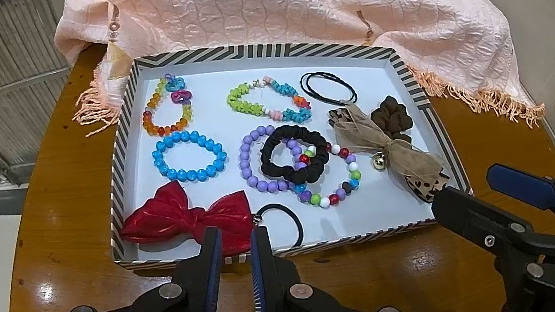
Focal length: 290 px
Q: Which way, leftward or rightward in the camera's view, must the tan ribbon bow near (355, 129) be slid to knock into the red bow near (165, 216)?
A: Leftward.
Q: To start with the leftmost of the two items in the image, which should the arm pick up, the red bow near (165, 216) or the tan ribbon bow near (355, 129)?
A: The red bow.
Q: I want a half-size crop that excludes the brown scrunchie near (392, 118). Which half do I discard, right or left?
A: Right.
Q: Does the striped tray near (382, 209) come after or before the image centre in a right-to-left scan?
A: Before.
